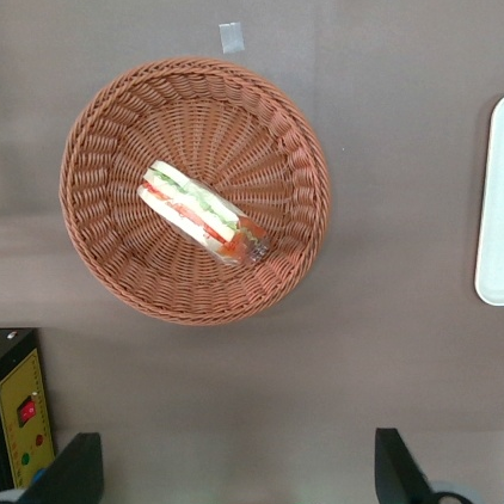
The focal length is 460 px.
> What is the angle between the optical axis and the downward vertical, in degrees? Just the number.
14
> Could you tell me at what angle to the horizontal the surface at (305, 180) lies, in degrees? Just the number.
60
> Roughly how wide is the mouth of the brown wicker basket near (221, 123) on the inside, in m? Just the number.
0.273
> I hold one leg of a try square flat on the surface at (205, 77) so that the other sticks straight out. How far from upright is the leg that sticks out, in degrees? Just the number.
64
